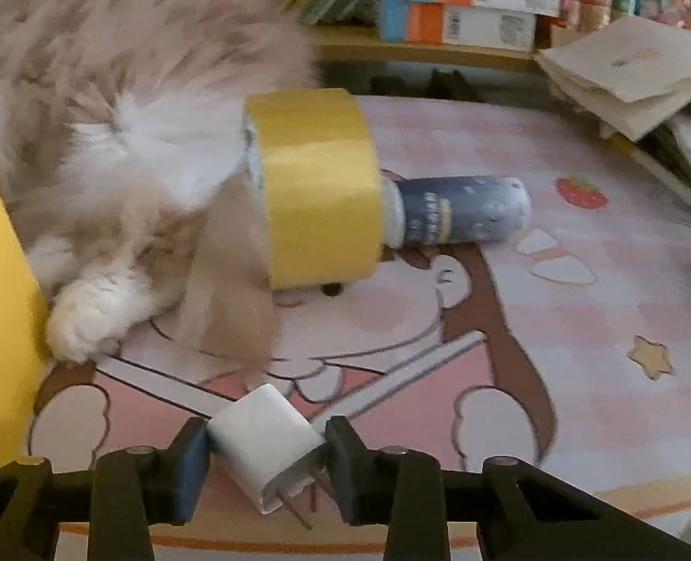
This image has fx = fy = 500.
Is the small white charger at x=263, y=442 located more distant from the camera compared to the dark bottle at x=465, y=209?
No
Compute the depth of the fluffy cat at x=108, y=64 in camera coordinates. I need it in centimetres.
23.1 centimetres
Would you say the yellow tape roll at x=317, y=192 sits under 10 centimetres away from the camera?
No
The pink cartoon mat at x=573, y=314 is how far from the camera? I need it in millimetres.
228 millimetres
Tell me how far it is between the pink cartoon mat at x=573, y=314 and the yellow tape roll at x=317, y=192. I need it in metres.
0.140 metres
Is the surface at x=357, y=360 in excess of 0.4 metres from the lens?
No
